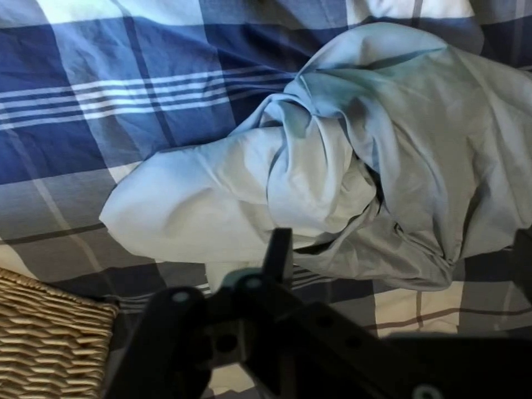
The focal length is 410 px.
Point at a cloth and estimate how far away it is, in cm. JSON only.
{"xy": [439, 114], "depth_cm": 40.5}
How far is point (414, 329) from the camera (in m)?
0.74
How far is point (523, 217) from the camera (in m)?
0.54
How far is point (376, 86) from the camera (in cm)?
37.7
